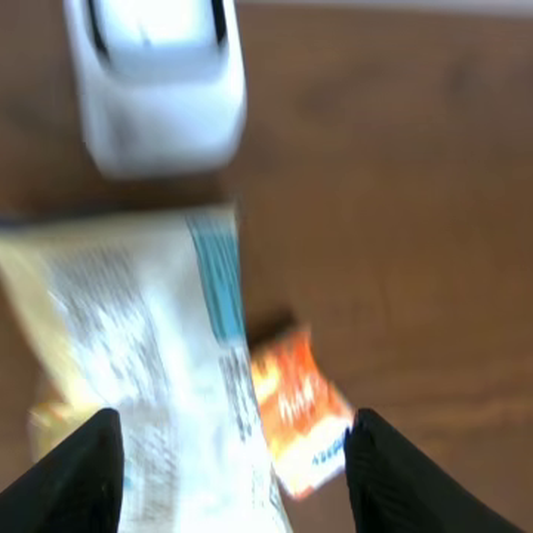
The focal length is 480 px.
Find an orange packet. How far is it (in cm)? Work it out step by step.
Pixel: (305, 409)
Endpoints: (262, 349), (333, 476)
Apparent size = sqrt((333 - 262)^2 + (476 - 349)^2) = 145 px
Physical size: about 7.3 cm
Depth = focal length * physical size / apparent size = 480 * 7.3 / 145 = 24.2 cm
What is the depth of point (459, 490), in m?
0.063
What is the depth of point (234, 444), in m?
0.207
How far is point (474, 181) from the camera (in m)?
0.366
